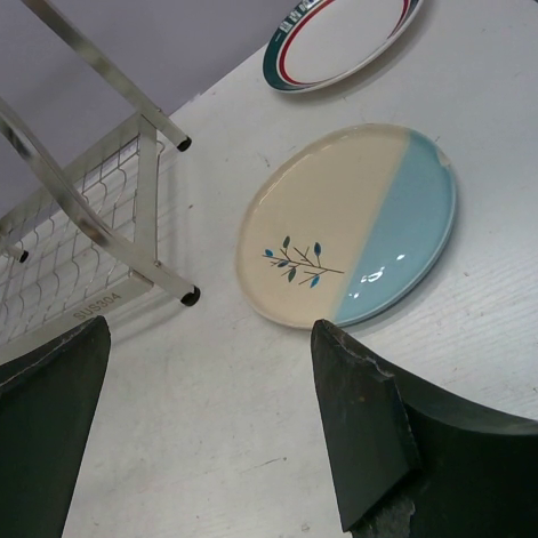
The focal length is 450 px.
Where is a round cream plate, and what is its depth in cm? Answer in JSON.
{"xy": [327, 39], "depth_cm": 53.0}
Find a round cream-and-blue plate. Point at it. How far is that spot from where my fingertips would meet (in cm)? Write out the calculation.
Where the fingertips would meet: pixel (208, 330), depth: about 14.9 cm
Round cream-and-blue plate: pixel (347, 225), depth: about 38.7 cm
Forward = object depth - fingertip depth = 38.7 - 14.9 = 23.8 cm
Right of the fingertips: about 11.0 cm
Down from the fingertips: about -6.4 cm
Total distance = sqrt(forward^2 + right^2 + down^2) = sqrt(23.8^2 + 11.0^2 + (-6.4)^2) = 27.0 cm
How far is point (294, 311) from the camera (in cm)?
38.1
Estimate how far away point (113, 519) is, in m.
0.409
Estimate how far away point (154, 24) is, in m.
0.610
